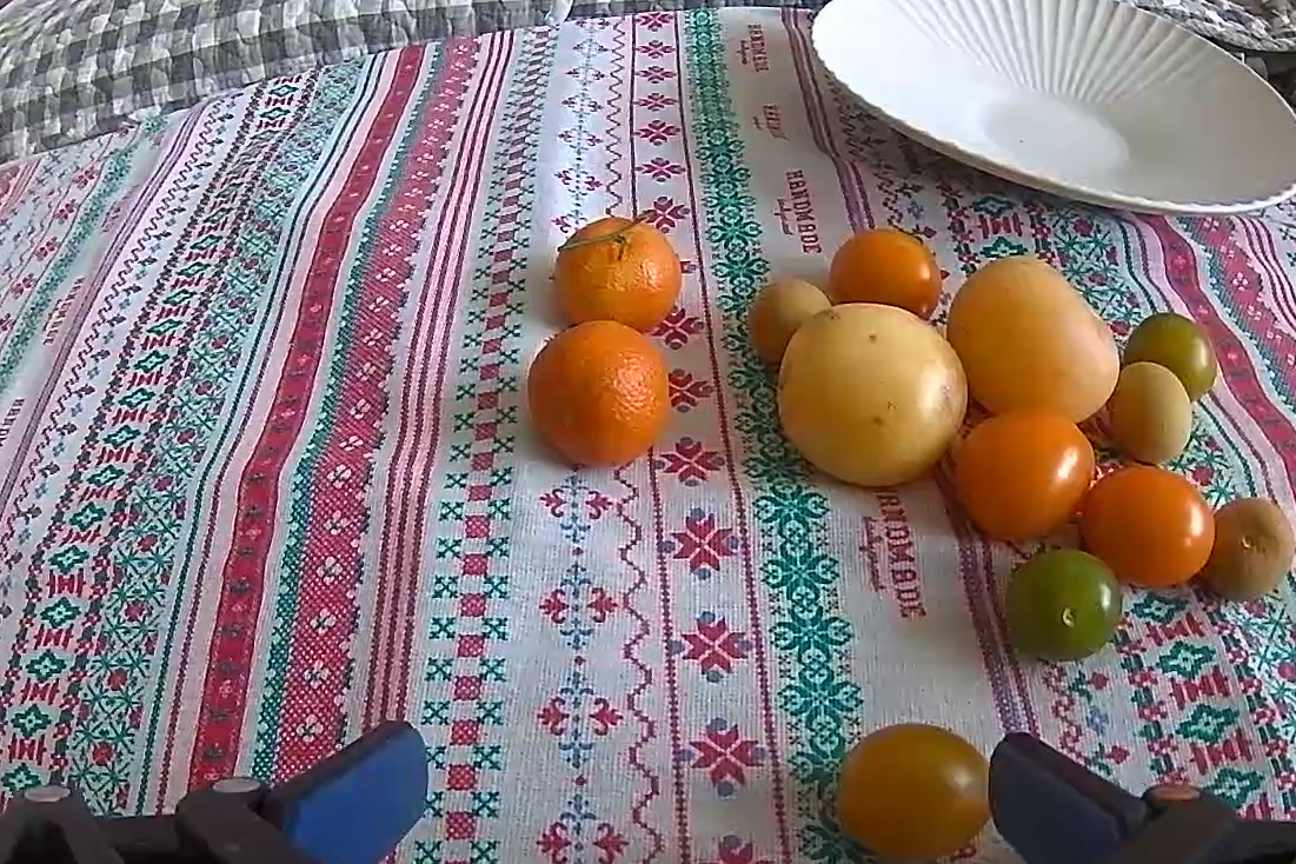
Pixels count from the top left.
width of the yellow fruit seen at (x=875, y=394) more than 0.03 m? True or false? True
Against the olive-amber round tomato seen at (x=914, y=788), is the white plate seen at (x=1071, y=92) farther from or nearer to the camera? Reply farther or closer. Farther
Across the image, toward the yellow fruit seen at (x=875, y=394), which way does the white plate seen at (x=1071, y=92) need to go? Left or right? Left
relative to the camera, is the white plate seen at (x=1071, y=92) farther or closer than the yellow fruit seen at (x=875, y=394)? Farther
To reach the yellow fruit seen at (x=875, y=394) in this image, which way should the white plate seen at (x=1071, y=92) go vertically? Down
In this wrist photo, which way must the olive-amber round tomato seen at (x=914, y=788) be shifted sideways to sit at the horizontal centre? Left
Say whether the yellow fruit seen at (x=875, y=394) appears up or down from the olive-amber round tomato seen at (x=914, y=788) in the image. Up
